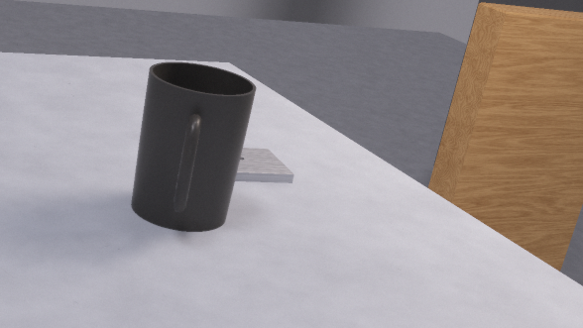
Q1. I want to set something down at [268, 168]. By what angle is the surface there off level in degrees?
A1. Approximately 2 degrees.

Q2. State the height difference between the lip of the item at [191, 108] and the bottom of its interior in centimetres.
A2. Approximately 10.8 cm.

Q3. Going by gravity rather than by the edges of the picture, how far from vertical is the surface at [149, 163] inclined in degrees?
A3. Approximately 2 degrees.

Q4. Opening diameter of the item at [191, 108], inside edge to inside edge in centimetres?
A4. Approximately 7.8 cm.

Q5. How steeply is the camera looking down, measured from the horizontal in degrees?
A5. Approximately 19 degrees.

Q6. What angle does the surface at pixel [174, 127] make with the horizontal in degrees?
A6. Approximately 89 degrees.

